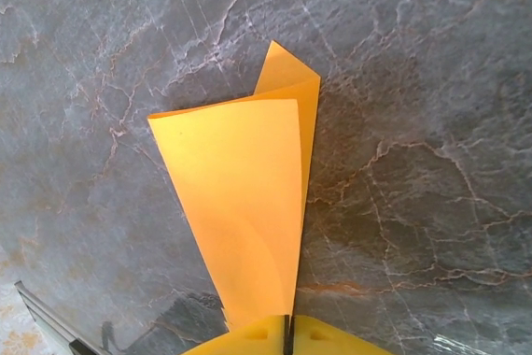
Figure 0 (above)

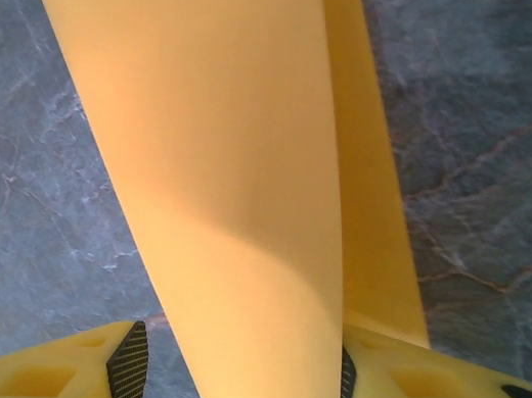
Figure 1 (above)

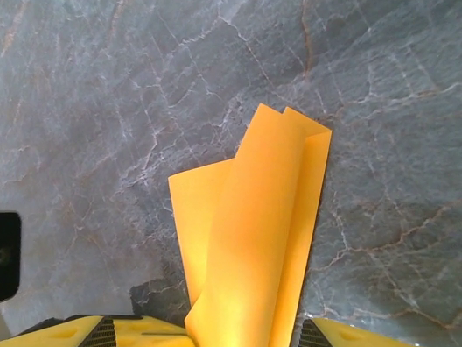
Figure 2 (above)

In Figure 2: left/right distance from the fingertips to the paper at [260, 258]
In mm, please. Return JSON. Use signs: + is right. {"right_mm": 17}
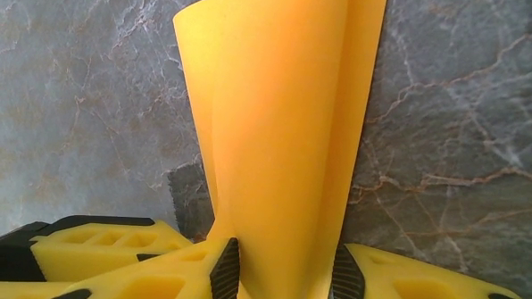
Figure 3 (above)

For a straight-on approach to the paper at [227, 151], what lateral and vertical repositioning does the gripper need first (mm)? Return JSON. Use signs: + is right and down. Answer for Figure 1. {"right_mm": -1, "down_mm": -35}
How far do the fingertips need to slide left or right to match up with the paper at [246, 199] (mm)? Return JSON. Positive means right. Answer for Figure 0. {"right_mm": -16}
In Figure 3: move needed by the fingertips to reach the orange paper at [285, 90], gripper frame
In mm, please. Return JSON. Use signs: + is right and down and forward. {"right_mm": -1, "down_mm": -44, "forward_mm": 6}
